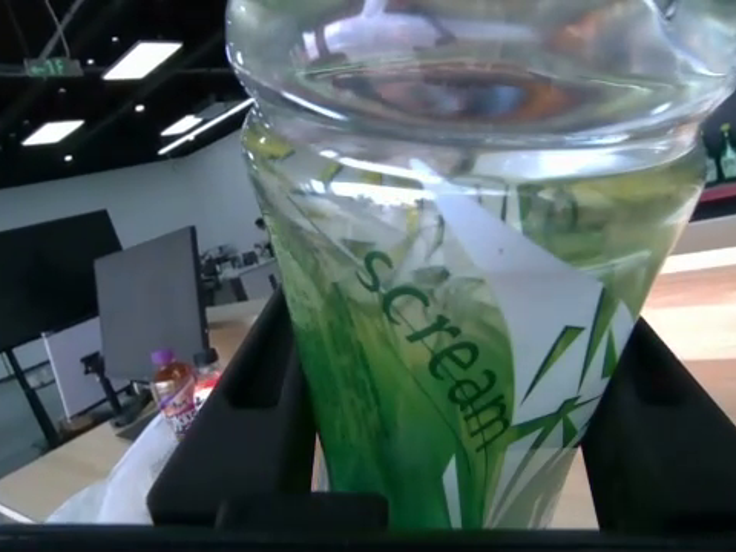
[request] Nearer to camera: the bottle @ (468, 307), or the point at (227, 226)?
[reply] The bottle @ (468, 307).
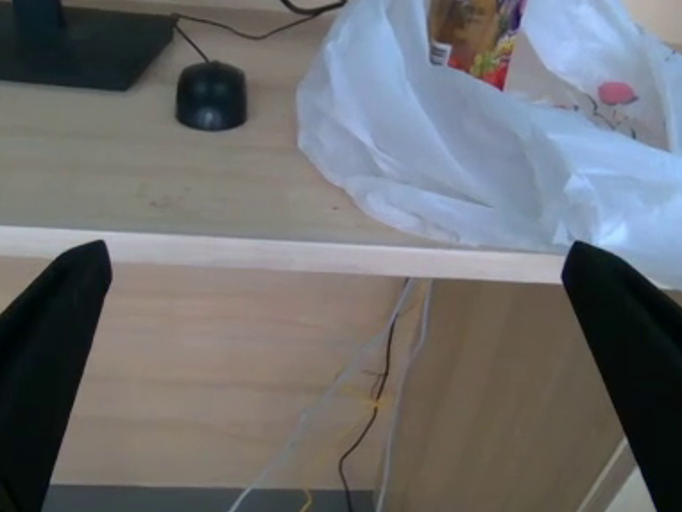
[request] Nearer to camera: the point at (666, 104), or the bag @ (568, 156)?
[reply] The bag @ (568, 156).
